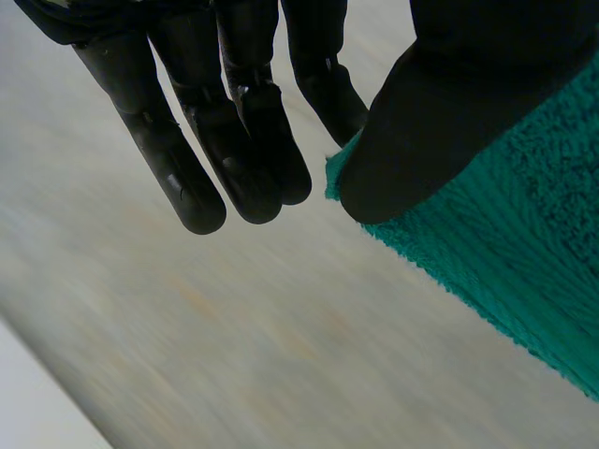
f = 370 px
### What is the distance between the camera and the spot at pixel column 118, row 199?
I'd estimate 0.615 m.

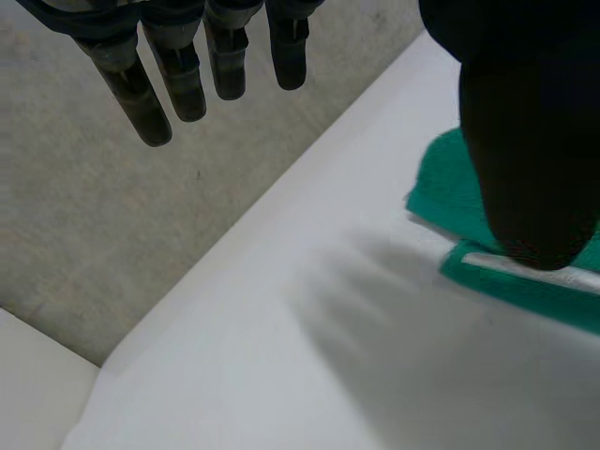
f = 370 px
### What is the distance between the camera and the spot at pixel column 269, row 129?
I'd estimate 0.637 m.

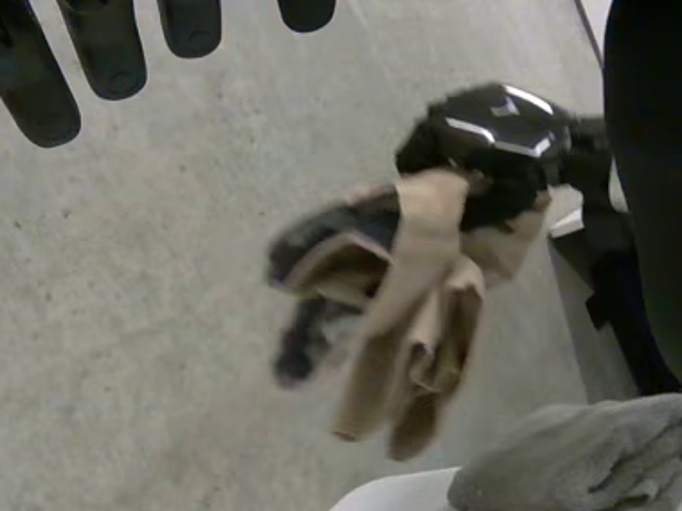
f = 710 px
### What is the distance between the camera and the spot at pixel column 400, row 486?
I'd estimate 0.850 m.

